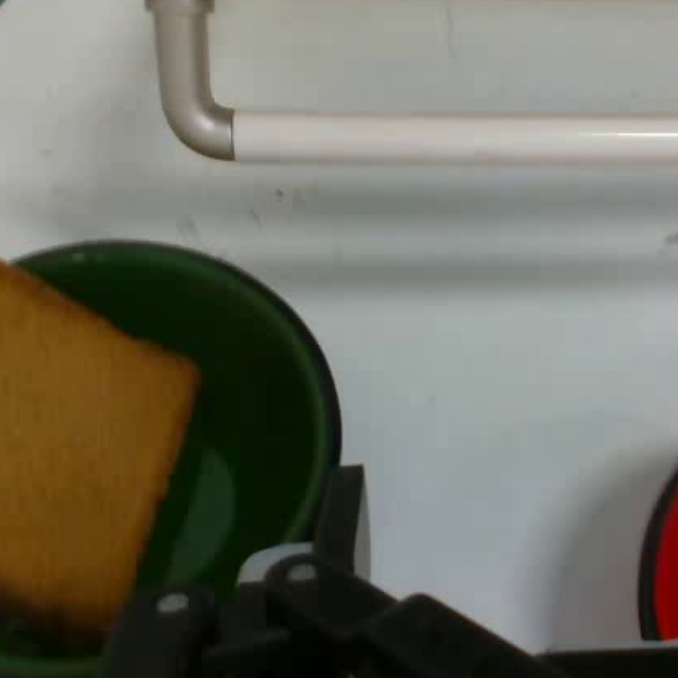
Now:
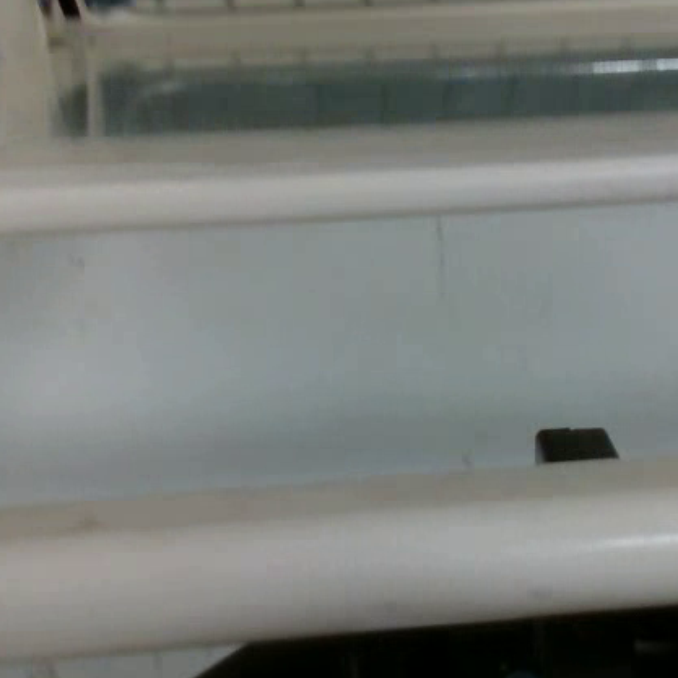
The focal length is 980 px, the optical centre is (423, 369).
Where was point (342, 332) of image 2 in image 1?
[385, 62]
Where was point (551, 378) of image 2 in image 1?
[524, 97]
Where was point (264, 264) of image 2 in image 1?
[334, 18]
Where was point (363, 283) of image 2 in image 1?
[400, 34]
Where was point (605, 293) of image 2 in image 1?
[563, 49]
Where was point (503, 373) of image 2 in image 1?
[491, 92]
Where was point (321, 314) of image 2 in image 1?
[371, 50]
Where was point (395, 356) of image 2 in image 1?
[421, 78]
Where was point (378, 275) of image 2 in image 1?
[411, 30]
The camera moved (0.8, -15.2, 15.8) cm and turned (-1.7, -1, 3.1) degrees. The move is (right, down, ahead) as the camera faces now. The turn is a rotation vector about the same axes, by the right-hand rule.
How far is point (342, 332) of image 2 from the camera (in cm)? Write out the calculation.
Same point in image 1: (385, 62)
Lens distortion: small
Without the rotation = (385, 62) rotated by (1.7, 1, -3.1) degrees = (384, 32)
Parallax in y = 32 − 332 = -300 px
Pixels from centre = 32 − 369 = -337 px
Depth = (focal length × move down − pixels from centre × move ahead) / parallax = (980 × (-15.2) − (-337) × 15.8) / (-300) = (-14896 − (-5324.6)) / (-300) = -9571.4 / (-300) = 31.9 cm
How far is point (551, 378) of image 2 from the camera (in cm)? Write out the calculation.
Same point in image 1: (524, 97)
Lens distortion: small
Without the rotation = (524, 97) rotated by (1.7, 1, -3.1) degrees = (526, 59)
Parallax in y = 59 − 378 = -319 px
Pixels from centre = 59 − 369 = -310 px
Depth = (focal length × move down − pixels from centre × move ahead) / parallax = (980 × (-15.2) − (-310) × 15.8) / (-319) = (-14896 − (-4898)) / (-319) = -9998 / (-319) = 31.3 cm
